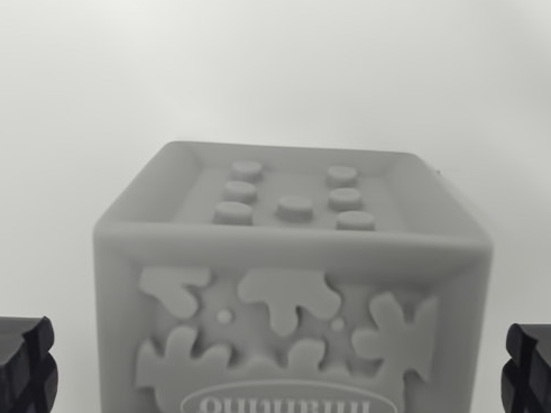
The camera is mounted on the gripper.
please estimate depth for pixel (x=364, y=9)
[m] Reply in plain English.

It's about 0.113 meters away.

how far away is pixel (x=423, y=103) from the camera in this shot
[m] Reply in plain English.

Around 0.119 meters.

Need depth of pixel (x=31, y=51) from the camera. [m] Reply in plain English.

Looks like 0.117 meters.

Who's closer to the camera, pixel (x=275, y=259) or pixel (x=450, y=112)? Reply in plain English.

Pixel (x=275, y=259) is nearer.

